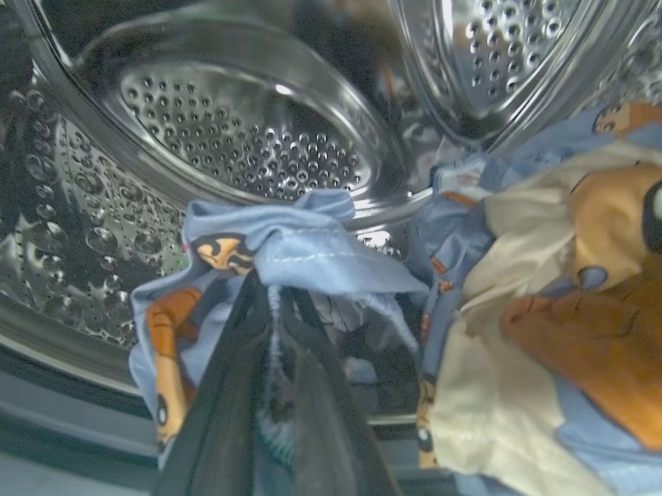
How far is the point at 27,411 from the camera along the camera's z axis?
0.109 metres

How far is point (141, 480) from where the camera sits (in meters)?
0.125

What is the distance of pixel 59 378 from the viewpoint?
0.413ft

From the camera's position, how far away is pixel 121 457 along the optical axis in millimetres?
125

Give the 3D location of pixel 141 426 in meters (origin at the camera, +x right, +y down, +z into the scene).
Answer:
(-0.081, 0.077, 0.136)

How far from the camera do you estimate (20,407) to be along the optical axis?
108 millimetres

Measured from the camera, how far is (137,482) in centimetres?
12.3

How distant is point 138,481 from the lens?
12.4 centimetres

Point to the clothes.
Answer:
(322, 256)

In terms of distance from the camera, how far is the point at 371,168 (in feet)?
1.244

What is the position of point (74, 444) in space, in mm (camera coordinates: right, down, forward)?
(-97, 76, 116)
